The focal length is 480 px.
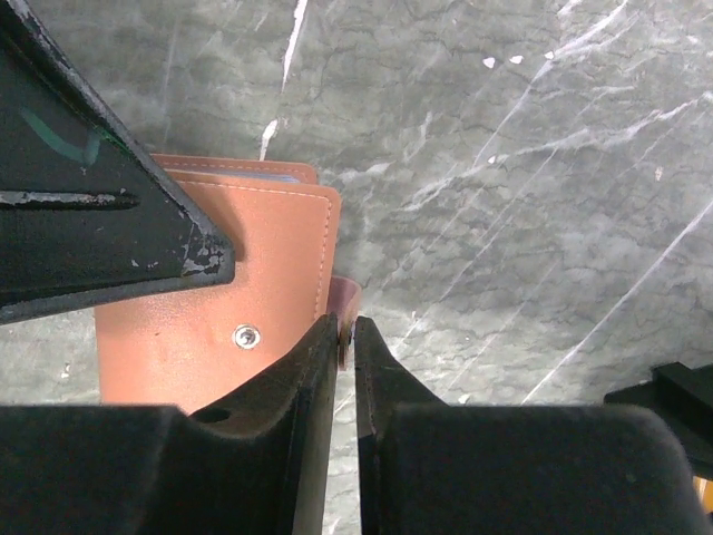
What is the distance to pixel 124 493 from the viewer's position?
0.030 metres

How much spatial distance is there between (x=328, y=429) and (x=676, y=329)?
0.205 meters

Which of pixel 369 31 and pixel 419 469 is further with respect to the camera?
pixel 369 31

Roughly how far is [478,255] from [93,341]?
153mm

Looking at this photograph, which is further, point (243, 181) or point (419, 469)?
point (243, 181)

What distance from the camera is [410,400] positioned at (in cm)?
8.3

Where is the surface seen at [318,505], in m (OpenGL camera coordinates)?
(-0.008, -0.047, -0.096)

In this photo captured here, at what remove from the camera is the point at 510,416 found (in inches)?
1.30

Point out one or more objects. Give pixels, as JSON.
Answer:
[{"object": "wallet", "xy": [216, 290]}]

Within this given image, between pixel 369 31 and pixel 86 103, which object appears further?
pixel 369 31

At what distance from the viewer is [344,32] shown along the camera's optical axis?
0.162 metres

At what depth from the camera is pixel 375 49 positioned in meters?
0.165

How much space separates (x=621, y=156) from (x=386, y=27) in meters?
0.112

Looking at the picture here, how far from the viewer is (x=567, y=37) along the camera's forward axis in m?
0.177

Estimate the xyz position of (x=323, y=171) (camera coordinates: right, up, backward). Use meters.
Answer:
(-0.012, 0.035, -0.176)

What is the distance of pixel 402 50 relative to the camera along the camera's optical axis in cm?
16.7

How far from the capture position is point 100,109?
4.21 inches

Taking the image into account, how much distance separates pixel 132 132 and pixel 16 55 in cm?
6.1
